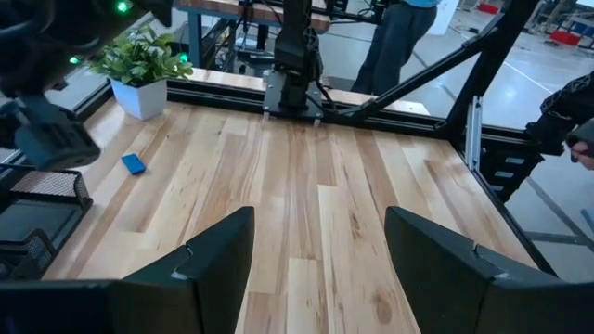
The small blue eraser at pixel (x=131, y=159) lies roughly 43.5 centimetres from the fingertips.
